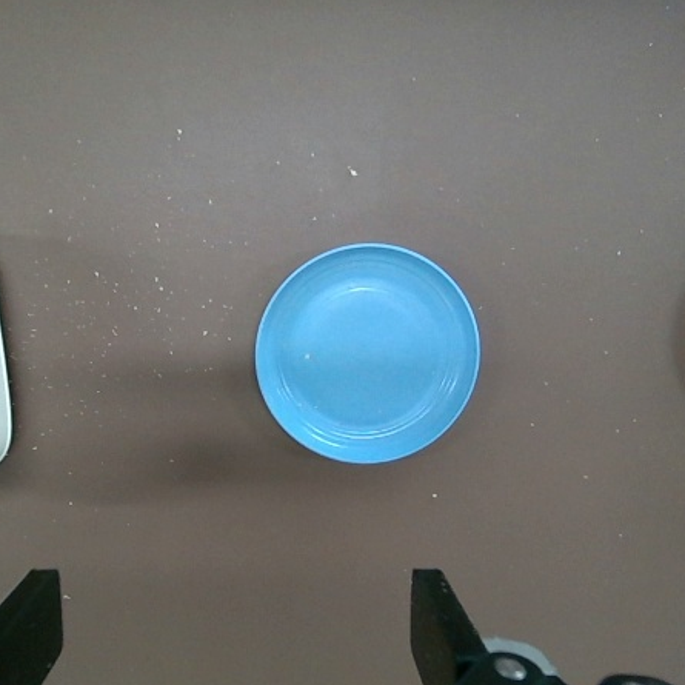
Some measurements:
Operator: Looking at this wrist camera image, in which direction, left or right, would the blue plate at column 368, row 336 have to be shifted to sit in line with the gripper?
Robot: left
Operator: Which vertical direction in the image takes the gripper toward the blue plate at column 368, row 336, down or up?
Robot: up
